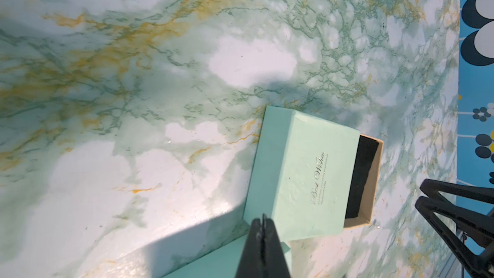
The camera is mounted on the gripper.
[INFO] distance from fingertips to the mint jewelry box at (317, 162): 0.104m
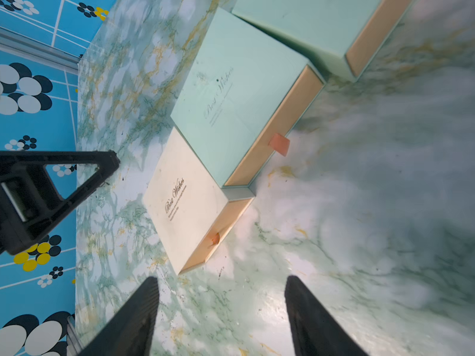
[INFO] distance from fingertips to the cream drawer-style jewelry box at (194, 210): 0.075m
